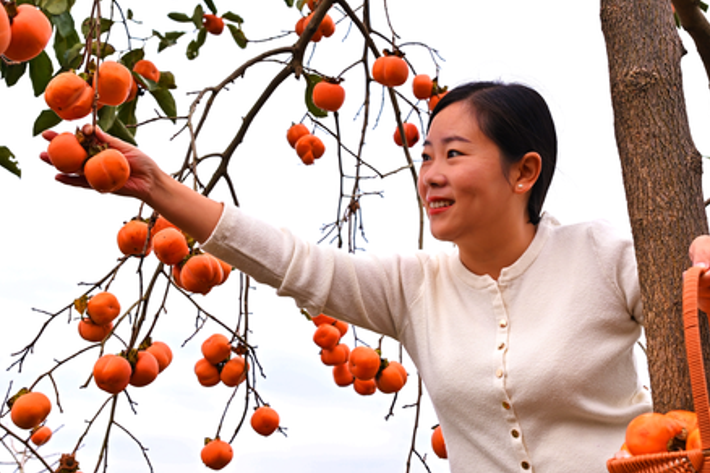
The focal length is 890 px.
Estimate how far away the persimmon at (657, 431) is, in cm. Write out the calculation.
Edges: (625, 433), (682, 433)
True size ≈ 6.5 cm
Apparent size = 682 − 625 = 57 px
Depth = focal length × true size / apparent size = 890 × 6.5 / 57 = 101.5 cm
